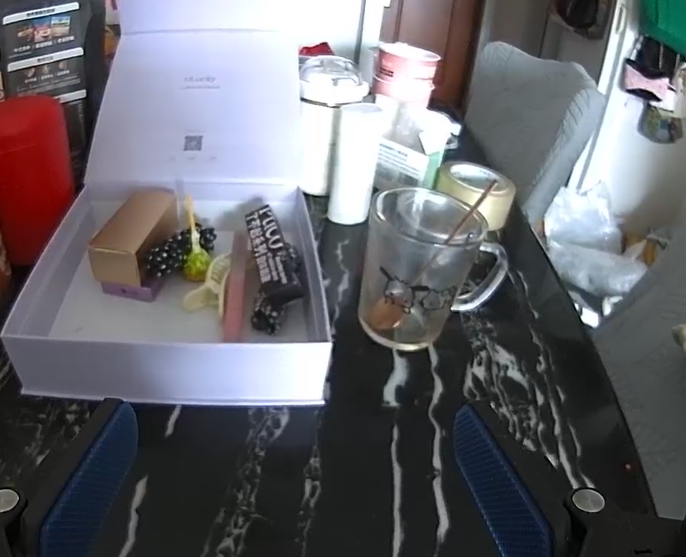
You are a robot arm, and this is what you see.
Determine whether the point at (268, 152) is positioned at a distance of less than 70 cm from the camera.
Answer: Yes.
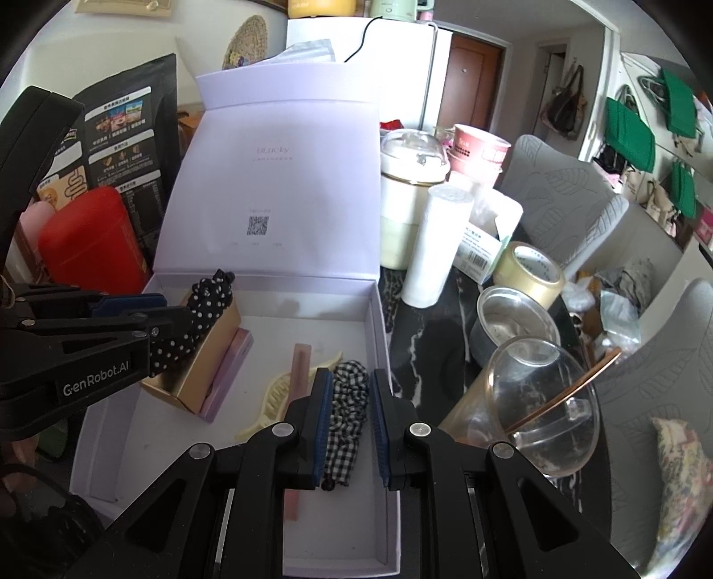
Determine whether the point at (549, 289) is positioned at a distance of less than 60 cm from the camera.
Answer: Yes.
